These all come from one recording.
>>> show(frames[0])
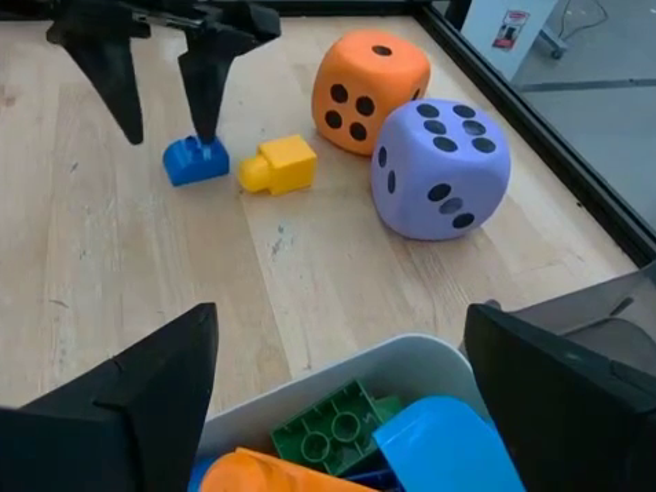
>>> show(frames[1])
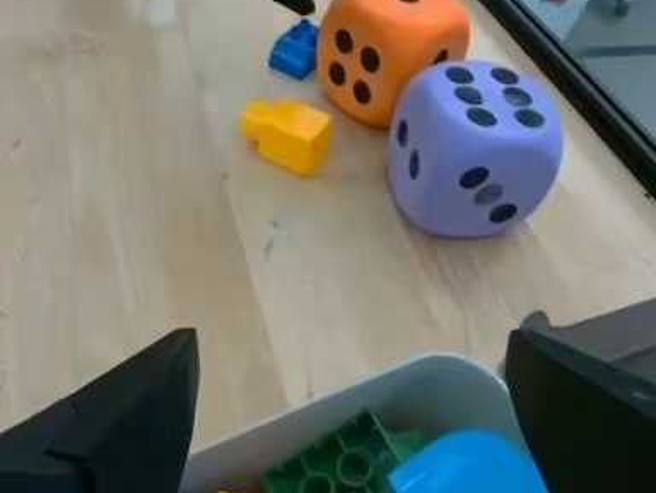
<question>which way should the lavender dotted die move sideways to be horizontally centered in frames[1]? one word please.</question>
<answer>Left.</answer>
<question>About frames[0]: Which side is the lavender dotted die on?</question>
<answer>Right.</answer>
